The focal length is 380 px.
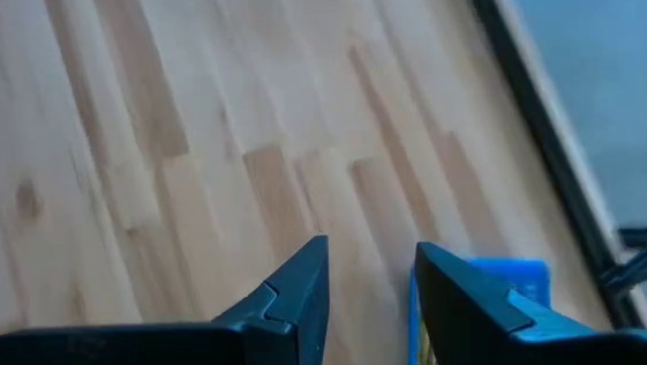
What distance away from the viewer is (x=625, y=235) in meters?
0.35

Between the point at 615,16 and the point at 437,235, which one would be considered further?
the point at 615,16

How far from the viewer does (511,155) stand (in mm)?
363

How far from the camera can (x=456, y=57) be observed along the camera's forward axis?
37.9 centimetres

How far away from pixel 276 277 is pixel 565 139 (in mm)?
371

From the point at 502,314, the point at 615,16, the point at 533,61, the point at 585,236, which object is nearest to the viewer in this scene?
the point at 502,314

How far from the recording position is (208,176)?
36.3cm

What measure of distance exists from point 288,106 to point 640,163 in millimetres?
1436

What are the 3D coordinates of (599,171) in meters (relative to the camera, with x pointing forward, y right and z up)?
(1.229, 0.957, 0.039)

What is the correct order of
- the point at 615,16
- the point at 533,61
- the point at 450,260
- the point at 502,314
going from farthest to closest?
the point at 615,16, the point at 533,61, the point at 450,260, the point at 502,314

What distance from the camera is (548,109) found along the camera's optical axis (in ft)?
1.16

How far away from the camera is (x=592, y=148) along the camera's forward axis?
1.24m

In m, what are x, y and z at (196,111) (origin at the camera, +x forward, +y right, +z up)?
(0.373, -0.123, 0.069)

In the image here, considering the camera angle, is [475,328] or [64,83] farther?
[64,83]

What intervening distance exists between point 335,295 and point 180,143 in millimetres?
206

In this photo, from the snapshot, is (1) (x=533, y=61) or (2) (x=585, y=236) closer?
(2) (x=585, y=236)

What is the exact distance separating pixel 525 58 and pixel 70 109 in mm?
446

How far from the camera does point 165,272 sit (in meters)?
0.35

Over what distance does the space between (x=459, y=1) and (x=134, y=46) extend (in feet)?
1.10

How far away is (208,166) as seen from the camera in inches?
14.33

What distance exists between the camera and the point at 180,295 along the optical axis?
1.135 ft

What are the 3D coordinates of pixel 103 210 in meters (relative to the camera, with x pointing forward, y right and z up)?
(0.358, -0.204, -0.026)

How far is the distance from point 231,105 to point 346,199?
14.5cm
